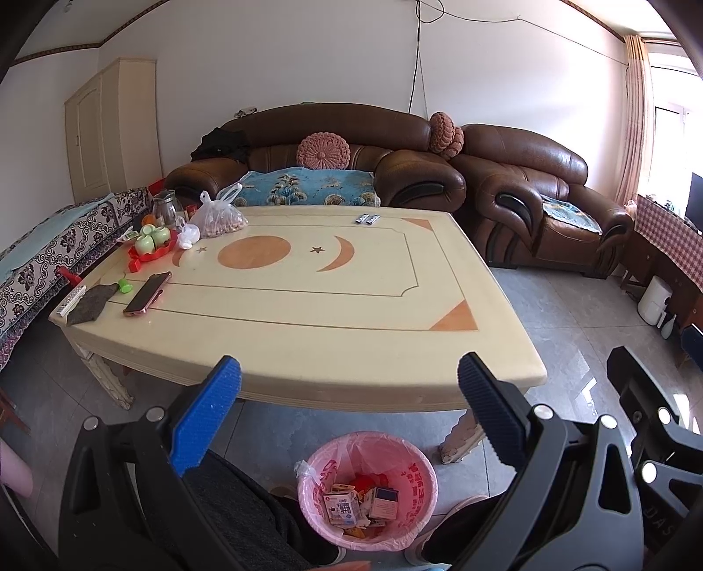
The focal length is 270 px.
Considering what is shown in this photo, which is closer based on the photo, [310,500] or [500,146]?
[310,500]

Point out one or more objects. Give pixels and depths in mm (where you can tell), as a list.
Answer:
- phone (147, 293): 506 mm
- dark cloth (90, 303)
- cream table (308, 308): 516 mm
- pink-lined trash bin (367, 490): 530 mm
- plastic bag (220, 220): 793 mm

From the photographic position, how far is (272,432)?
727 millimetres

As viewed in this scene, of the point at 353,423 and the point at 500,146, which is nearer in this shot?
the point at 353,423

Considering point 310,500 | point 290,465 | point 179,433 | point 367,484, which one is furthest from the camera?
point 290,465

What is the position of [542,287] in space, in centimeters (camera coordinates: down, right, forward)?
(3.1, 119.3, 139.1)

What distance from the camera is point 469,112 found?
1.744 metres

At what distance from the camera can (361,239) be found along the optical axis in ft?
2.533

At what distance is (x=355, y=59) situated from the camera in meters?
1.605

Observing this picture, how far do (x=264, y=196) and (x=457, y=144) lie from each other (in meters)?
1.405

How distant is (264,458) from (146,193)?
2.063m

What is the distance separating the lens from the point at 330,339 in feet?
1.474

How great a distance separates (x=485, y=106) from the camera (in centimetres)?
169.2

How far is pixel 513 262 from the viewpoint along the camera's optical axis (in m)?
1.517

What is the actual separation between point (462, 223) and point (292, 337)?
1.453m

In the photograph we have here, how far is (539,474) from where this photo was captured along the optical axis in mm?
43

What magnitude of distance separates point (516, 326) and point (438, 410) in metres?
0.238

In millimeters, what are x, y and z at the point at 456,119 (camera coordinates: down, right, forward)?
(-1329, 852, 1800)
